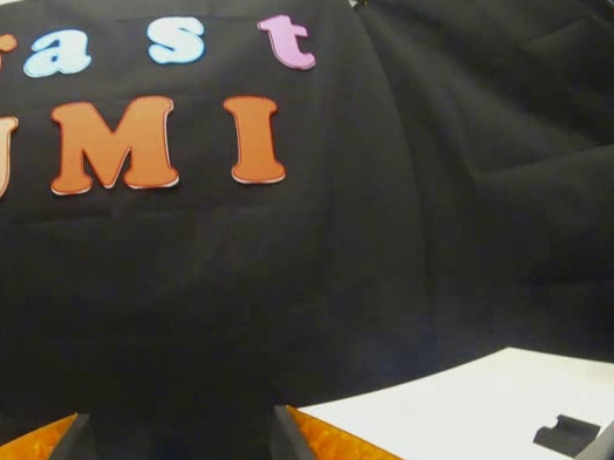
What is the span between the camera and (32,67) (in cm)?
99.2

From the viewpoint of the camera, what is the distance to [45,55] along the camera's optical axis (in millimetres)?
1009

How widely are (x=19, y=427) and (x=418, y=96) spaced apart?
6.804ft

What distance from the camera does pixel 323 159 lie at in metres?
1.33

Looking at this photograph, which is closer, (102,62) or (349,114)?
(102,62)

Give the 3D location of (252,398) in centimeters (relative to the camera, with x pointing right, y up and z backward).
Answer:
(-15.2, -64.3, -116.5)

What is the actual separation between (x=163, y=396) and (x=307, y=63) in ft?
4.80

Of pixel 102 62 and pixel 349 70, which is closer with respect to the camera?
pixel 102 62

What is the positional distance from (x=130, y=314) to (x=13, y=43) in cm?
124.7

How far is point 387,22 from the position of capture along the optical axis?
4.599ft

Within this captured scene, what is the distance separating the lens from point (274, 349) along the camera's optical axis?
120.7cm

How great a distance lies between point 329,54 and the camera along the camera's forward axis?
1406 mm

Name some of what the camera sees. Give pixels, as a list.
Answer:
- white tabletop [478,413]

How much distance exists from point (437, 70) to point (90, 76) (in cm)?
122.7

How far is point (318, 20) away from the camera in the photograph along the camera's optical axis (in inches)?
55.35

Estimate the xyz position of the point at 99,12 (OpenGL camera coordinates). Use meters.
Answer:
(-0.686, 0.993, -1.088)

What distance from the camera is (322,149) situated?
133.3 centimetres
